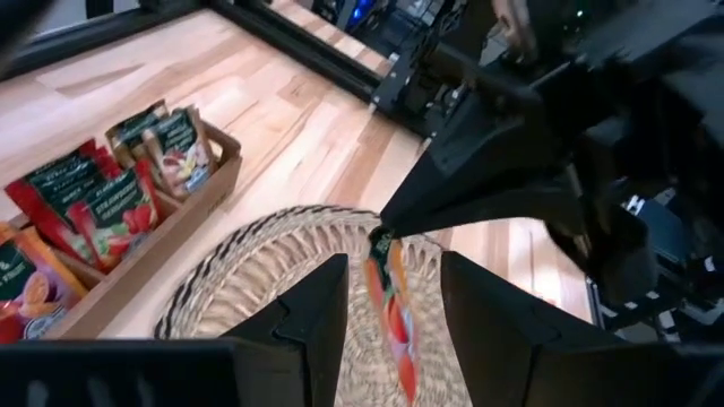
If a radar at the camera scanned the scene, which of the orange tea sachet at [386, 276] or the red tea sachet at [114, 216] would give the shorter echo delay?
Answer: the orange tea sachet
Shifting my gaze from the red tea sachet at [114, 216] to the orange tea sachet at [386, 276] in this shot, do my eyes move right or left?
Answer: right
Would pushing the red tea sachet at [114, 216] to the right, as seen from the camera, move it toward the orange tea sachet at [386, 276]?
Answer: yes
